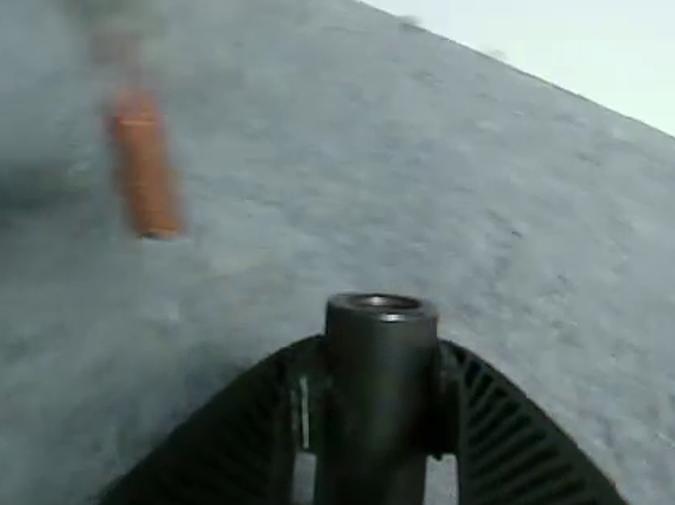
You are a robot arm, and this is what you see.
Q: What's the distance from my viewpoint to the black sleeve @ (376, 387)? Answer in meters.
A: 0.113m
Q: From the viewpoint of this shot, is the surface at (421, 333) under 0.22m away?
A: yes
